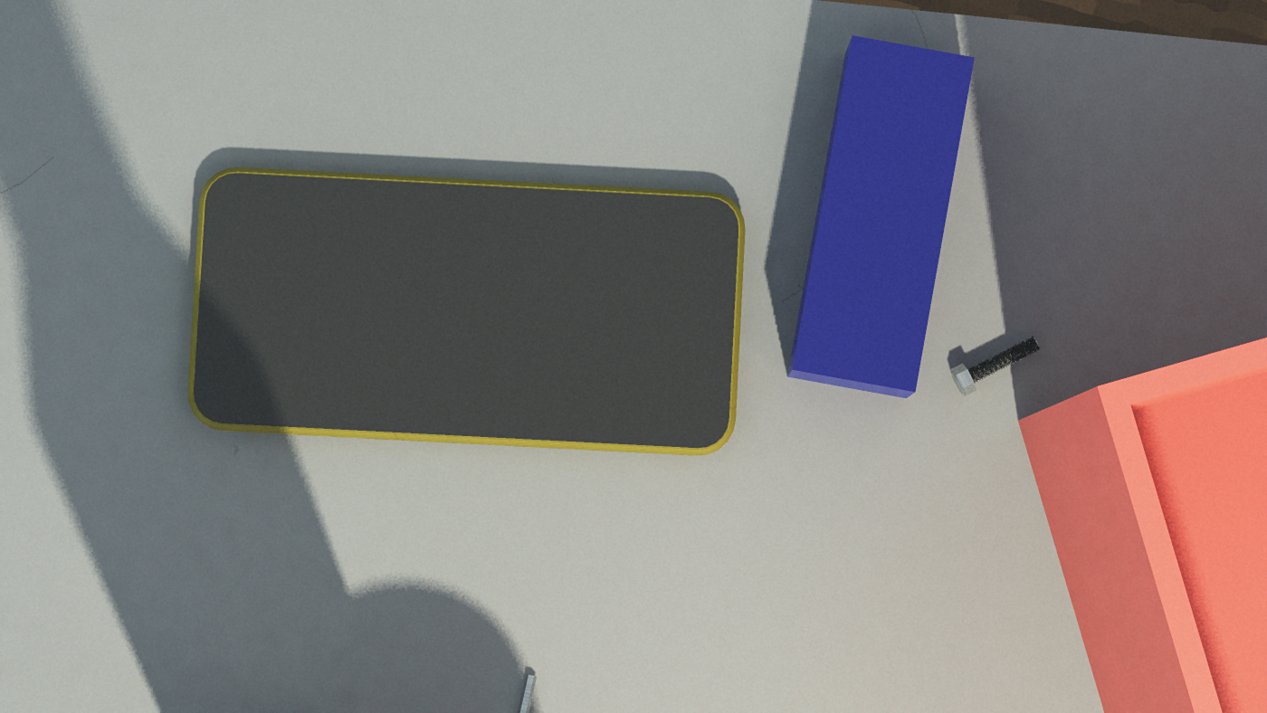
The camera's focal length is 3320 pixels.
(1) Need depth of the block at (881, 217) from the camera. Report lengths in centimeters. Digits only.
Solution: 95.3
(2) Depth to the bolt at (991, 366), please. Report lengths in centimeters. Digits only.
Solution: 97.7
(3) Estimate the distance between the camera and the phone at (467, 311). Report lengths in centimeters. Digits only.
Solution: 97.5
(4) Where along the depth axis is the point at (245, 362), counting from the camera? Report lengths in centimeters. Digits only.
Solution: 97.4
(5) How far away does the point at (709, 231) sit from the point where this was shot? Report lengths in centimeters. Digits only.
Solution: 97.7
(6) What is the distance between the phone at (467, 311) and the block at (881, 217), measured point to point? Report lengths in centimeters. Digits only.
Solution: 12.5
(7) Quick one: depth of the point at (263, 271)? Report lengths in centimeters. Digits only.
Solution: 97.6
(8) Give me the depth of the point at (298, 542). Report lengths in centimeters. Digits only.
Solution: 97.9
